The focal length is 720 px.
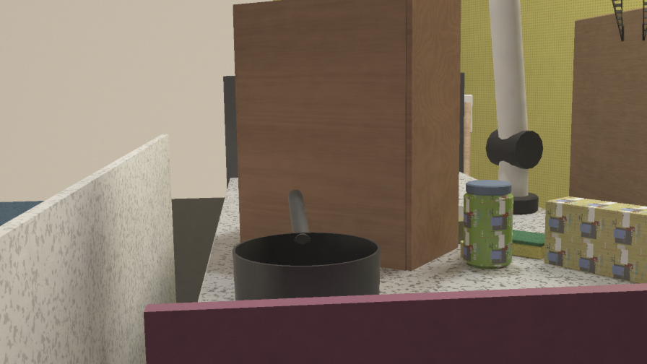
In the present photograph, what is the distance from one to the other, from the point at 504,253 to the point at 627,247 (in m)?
0.172

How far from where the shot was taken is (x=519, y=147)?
4.884ft

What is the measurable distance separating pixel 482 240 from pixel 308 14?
438mm

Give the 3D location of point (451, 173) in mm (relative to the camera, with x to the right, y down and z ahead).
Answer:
(211, -14, 1181)

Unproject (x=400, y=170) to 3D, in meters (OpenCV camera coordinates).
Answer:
(0.114, -0.018, 1.066)

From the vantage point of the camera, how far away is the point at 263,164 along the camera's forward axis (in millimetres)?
1209

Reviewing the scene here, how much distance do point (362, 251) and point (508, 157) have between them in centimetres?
72.8

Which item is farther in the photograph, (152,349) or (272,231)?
(272,231)

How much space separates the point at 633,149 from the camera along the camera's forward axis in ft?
7.925

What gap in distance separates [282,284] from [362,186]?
0.382 metres

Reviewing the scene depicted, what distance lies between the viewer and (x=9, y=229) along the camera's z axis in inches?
30.19

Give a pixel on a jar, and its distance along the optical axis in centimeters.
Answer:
(487,224), 106.8 centimeters

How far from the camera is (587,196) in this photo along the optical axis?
2.764 m

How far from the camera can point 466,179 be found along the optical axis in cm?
205.1

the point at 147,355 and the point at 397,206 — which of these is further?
the point at 397,206

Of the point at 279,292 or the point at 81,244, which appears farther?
the point at 81,244

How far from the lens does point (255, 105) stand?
120.2 centimetres

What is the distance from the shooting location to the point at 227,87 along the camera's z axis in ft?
6.955
